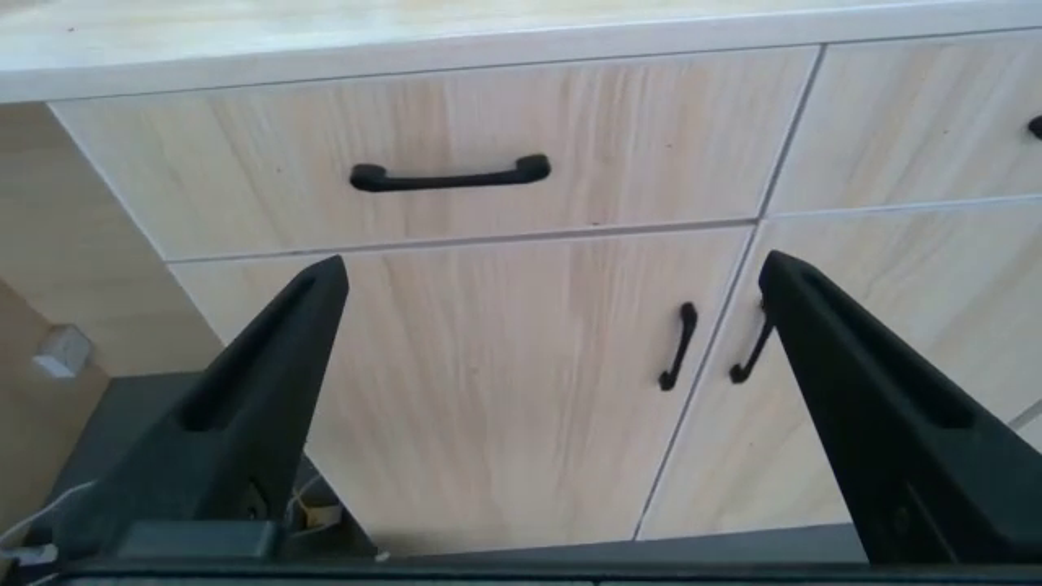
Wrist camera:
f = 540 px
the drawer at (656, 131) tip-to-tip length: 46.2 cm
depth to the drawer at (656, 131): 36.5 cm
